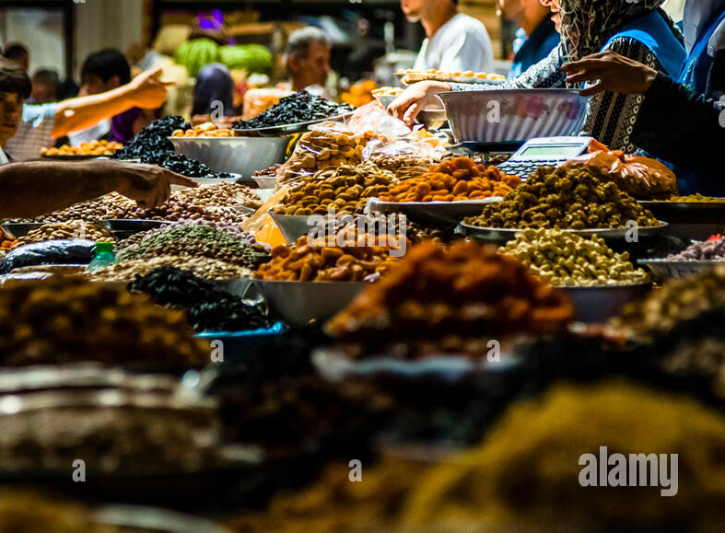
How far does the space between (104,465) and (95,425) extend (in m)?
0.04

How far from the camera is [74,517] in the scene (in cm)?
108

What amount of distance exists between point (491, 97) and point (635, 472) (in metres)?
2.18

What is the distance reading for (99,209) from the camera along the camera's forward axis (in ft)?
12.1

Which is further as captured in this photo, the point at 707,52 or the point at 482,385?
the point at 707,52

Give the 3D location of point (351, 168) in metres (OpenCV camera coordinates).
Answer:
(-0.03, -0.22, 2.92)

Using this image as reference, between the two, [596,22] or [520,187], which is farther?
[596,22]

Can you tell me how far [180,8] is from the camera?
42.0ft

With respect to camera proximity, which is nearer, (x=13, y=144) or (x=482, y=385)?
(x=482, y=385)

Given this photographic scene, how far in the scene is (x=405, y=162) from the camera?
3.05 metres

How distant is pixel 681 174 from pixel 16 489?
2293mm

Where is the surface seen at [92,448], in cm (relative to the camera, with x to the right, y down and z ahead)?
(-25, 17, 120)

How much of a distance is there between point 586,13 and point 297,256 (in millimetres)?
1699

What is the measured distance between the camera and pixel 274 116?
4334mm

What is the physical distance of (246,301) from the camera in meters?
2.34

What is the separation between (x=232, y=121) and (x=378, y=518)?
14.8 ft

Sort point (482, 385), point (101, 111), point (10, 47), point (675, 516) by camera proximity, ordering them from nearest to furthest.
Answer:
point (675, 516) < point (482, 385) < point (101, 111) < point (10, 47)

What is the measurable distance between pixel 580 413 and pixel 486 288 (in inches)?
18.1

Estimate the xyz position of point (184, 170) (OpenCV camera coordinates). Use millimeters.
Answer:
(-539, -290, 3908)

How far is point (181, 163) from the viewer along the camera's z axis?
13.1 feet

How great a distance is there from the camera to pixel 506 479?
1.02m

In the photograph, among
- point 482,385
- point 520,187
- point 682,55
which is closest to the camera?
point 482,385

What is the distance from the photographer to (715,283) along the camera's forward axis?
5.33 feet
